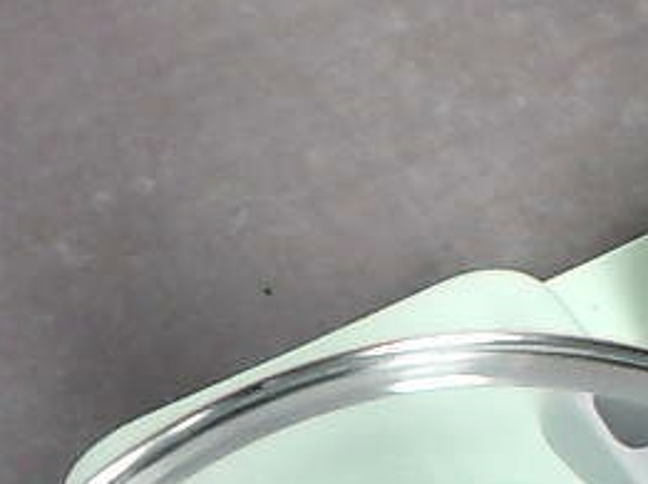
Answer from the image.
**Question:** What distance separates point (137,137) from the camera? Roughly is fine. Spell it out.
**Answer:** Twenty-one inches.

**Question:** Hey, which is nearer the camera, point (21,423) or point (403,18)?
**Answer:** Point (21,423).

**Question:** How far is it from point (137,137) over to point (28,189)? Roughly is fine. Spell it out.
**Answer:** Two inches.

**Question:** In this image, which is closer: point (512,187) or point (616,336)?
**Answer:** Point (616,336).

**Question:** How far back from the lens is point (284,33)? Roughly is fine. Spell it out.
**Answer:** Twenty-three inches.

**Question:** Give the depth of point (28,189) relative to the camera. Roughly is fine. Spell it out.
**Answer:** Twenty inches.

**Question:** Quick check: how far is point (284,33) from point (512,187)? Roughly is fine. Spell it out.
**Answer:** Six inches.

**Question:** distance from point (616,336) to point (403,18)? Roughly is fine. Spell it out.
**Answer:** Ten inches.

